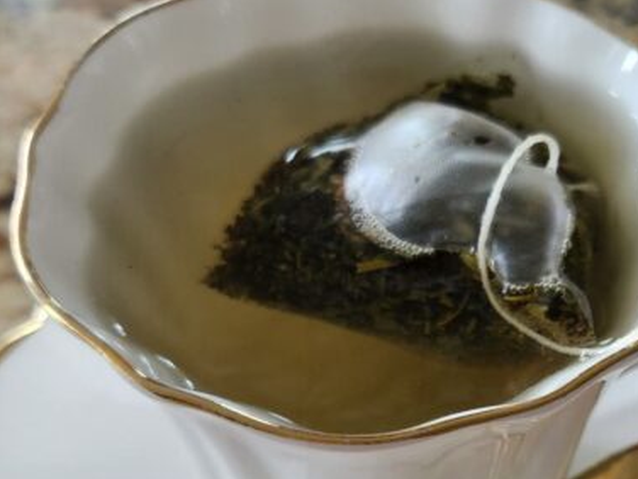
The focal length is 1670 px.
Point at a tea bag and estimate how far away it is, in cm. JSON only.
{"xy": [425, 230], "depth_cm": 26.3}
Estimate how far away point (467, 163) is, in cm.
26.6
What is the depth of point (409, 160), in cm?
26.7
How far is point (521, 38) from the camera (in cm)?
27.3
